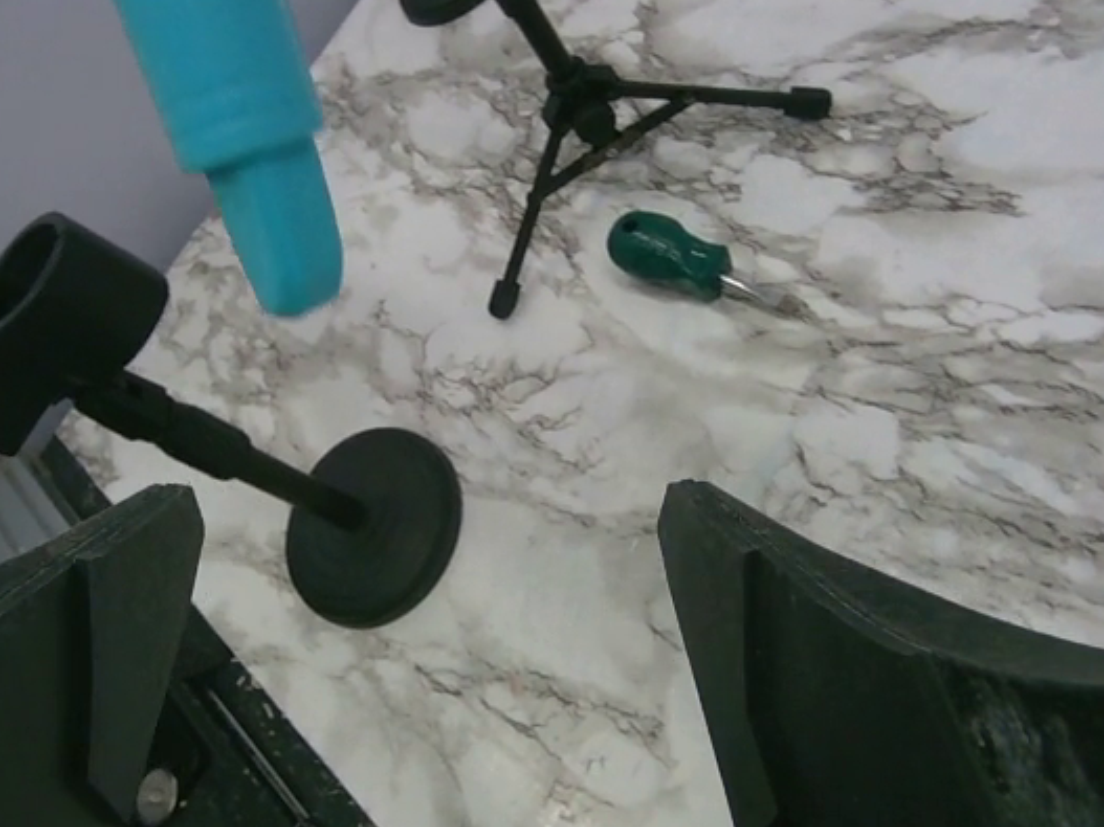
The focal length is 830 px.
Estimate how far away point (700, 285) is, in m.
0.385
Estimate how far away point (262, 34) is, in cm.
15.4
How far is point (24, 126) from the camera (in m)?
0.609
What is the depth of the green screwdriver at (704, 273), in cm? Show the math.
True size: about 9.2 cm
Opposite edges: (614, 228), (788, 316)
Size in the image = sqrt((788 - 614)^2 + (316 - 228)^2) = 195 px
Distance from the camera = focal length * true size / size in the image = 830 * 9.2 / 195 = 39.2 cm
